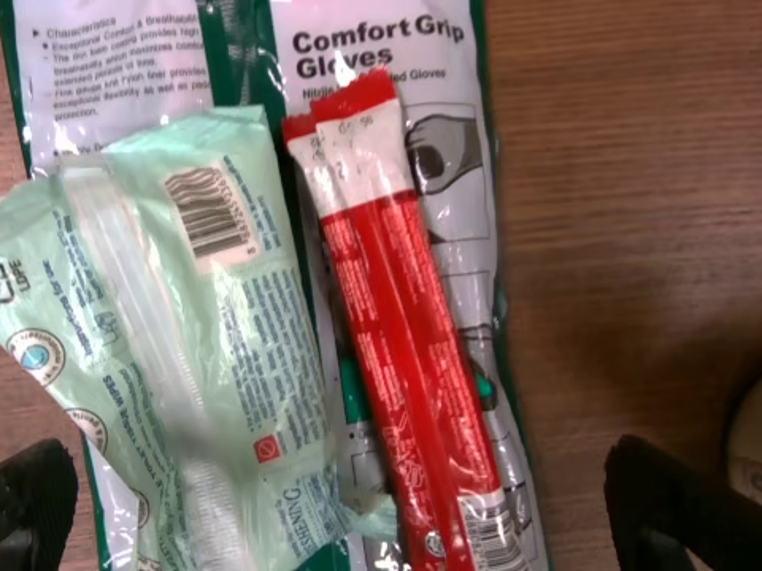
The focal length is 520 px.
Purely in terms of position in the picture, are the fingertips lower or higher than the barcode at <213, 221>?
Lower.

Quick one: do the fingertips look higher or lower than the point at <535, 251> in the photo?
Lower.

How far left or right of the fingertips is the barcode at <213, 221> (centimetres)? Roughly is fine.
Left by 3 cm.

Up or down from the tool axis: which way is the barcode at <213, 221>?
Up.

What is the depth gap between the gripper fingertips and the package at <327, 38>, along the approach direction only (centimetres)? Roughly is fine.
9 cm.

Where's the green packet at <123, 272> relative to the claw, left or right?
Left.

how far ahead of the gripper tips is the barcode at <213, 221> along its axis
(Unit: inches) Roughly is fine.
2 in.

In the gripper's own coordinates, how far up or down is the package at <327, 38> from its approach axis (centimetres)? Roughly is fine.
Up by 7 cm.

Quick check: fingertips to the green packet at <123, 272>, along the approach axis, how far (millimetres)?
39 mm.

